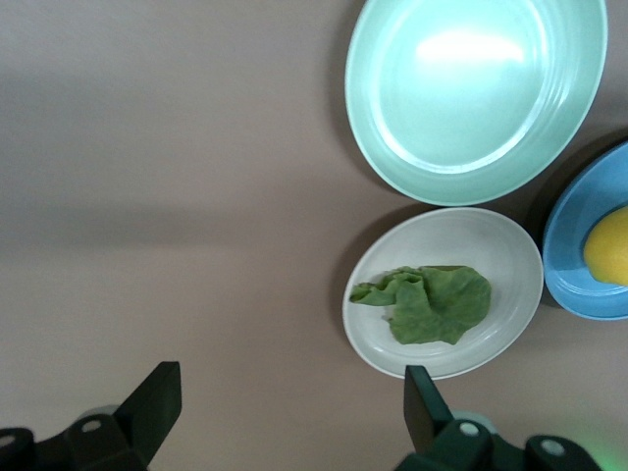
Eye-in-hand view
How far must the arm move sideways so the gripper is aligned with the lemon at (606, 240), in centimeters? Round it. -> Right 27 cm.
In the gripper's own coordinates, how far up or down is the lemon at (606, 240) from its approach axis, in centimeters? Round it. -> Up 5 cm.
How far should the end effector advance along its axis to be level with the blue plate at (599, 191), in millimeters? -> 192 mm.
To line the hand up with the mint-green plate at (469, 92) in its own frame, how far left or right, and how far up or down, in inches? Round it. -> Right 5 in; up 7 in.
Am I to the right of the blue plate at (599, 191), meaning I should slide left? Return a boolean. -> False
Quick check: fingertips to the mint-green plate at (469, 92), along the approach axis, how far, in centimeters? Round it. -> 16 cm.
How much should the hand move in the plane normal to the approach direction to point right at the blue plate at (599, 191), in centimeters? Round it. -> Right 27 cm; up 9 cm.
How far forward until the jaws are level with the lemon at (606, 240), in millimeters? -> 182 mm.
